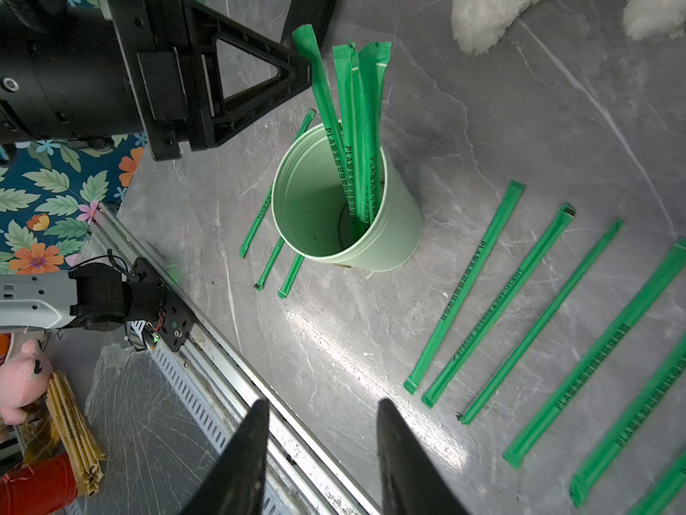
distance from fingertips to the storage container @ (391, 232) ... 6.8 inches
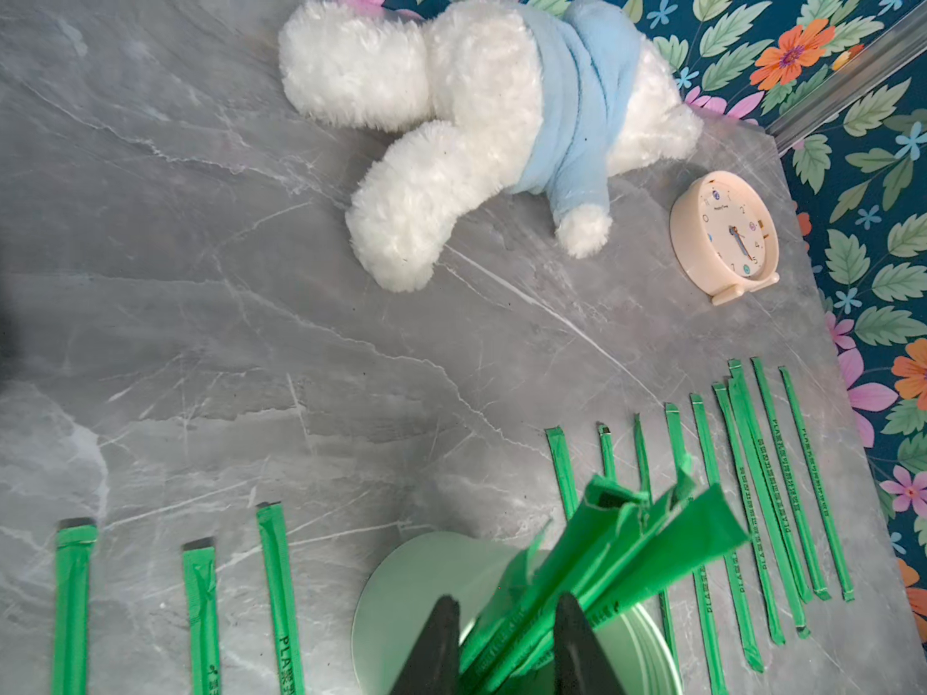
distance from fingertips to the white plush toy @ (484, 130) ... 10.4 inches
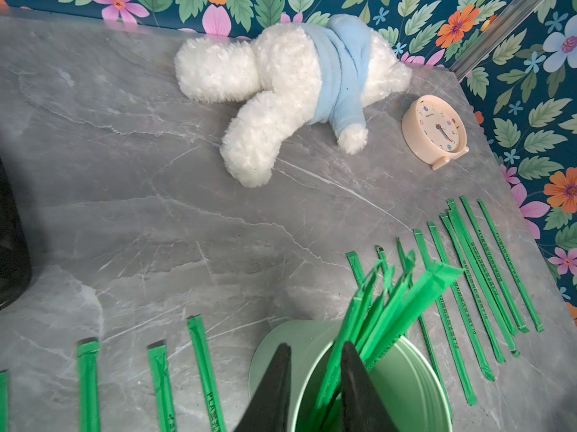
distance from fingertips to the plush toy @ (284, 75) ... 10.8 inches
